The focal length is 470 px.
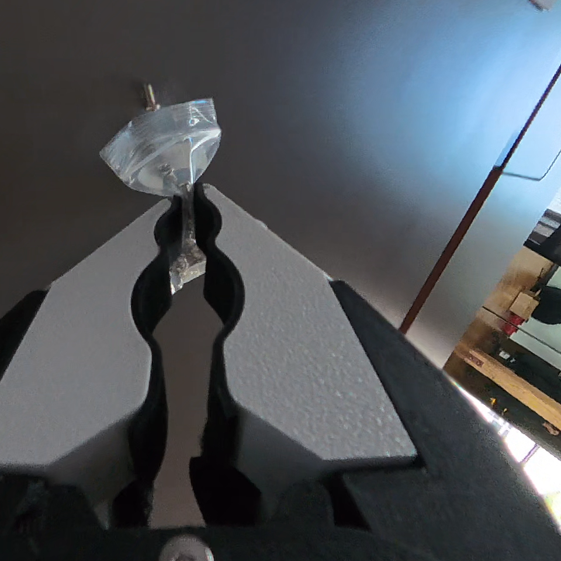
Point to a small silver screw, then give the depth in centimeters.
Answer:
[148, 93], 12.8 centimeters

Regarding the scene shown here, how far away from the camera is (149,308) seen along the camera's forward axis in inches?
4.06

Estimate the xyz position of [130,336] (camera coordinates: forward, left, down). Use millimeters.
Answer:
(81, 28, 10)

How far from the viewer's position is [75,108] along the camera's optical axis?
0.380 feet

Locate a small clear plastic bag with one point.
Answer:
(163, 145)

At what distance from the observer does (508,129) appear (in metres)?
0.325

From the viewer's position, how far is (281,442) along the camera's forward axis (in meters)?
0.070

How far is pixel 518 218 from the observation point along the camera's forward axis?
0.448m

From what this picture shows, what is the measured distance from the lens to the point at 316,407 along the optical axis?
7.6 cm

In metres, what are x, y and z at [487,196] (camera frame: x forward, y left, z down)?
(0.369, -0.141, -0.062)

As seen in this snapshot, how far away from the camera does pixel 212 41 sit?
135mm

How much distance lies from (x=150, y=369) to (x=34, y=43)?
84 mm

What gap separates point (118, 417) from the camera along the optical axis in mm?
68
